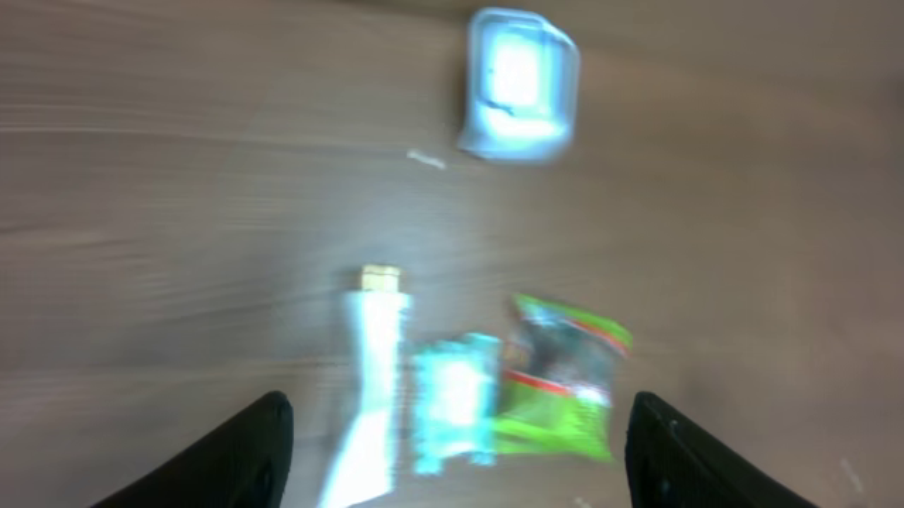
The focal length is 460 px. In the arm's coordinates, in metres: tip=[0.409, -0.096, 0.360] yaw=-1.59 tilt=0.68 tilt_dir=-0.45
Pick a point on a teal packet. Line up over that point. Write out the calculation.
Teal packet: pixel (456, 364)
Where the gripper would land: (330, 344)
Gap right in the image ≈ 0.117 m
Gap up in the image ≈ -0.019 m
Image right, in the arm's axes = (cos(yaw), sin(yaw)) = (cos(-1.59), sin(-1.59)) = (-0.019, -1.000)
Image up, in the arm's axes = (-sin(yaw), cos(yaw)) = (1.000, -0.019)
Move = gap right × image right + gap up × image up = 0.117 × (-0.019, -1.000) + (-0.019) × (1.000, -0.019) = (-0.021, -0.117) m
Goal = tip + move = (0.409, -0.096) + (-0.021, -0.117) = (0.388, -0.213) m
Distance to move = √((-0.021)² + (-0.117)²) = 0.119 m
Lined up before the move (within 0.02 m)? 0.119 ≥ 0.02, so no
